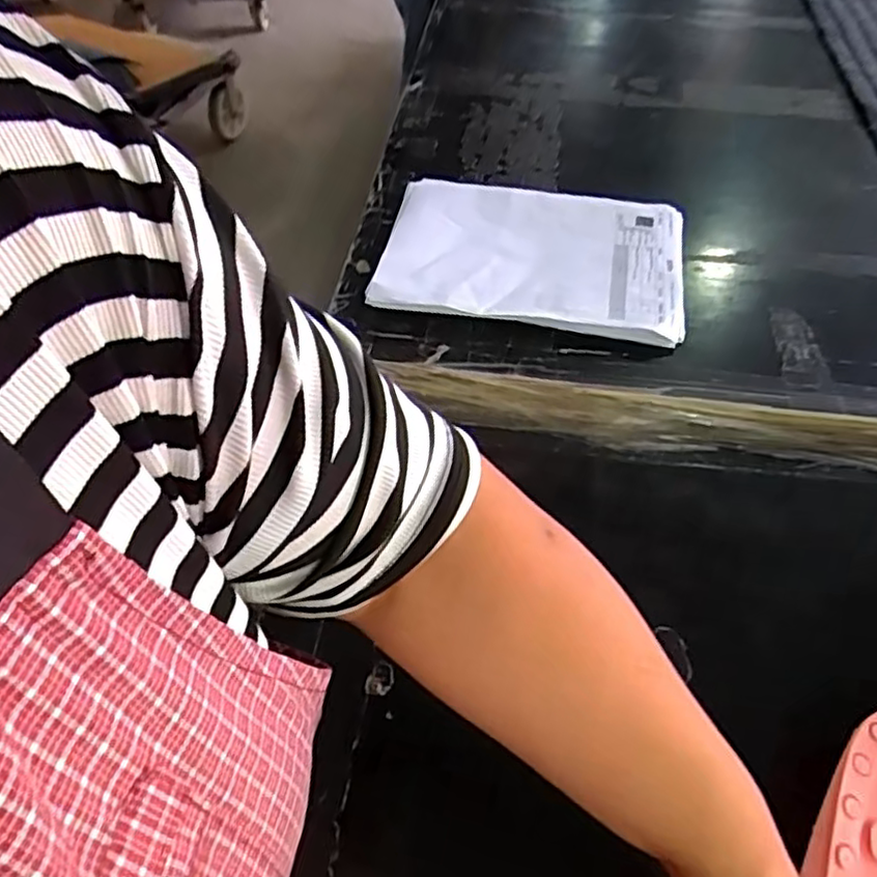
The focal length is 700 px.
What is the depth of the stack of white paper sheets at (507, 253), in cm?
71.1
